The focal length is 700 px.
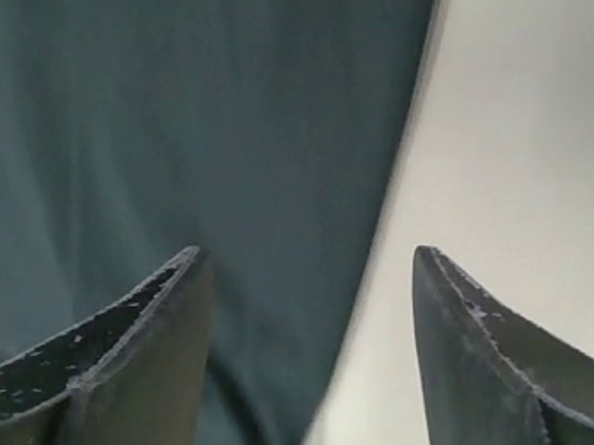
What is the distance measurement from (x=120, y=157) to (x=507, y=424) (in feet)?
0.738

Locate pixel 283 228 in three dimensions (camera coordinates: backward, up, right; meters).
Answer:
(-0.248, -0.002, -0.004)

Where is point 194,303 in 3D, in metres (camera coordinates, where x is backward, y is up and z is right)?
(-0.125, -0.014, -0.018)

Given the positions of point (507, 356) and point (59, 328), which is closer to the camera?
point (507, 356)

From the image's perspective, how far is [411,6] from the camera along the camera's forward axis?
18.7 cm

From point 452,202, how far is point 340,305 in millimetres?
63

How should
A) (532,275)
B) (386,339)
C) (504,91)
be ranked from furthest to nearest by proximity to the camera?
(386,339) > (532,275) > (504,91)

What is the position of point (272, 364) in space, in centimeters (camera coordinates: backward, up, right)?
(-28.4, -5.6, -0.9)

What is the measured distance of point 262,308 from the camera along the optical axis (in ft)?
0.893

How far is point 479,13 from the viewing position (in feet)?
0.585

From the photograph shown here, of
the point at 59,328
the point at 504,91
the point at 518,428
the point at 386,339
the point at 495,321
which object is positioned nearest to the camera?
the point at 518,428

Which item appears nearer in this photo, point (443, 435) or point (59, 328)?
point (443, 435)

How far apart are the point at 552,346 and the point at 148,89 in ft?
0.632

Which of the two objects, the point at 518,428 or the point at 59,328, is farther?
the point at 59,328

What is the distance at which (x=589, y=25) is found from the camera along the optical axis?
166 mm

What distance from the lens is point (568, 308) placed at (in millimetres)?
206

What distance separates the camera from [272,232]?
0.826 feet

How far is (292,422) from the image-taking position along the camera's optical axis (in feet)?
0.964

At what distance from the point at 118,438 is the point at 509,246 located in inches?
5.97

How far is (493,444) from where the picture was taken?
3.21 inches

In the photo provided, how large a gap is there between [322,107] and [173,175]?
0.075 m

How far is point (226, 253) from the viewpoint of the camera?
269 millimetres

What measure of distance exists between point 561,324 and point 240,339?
0.419ft
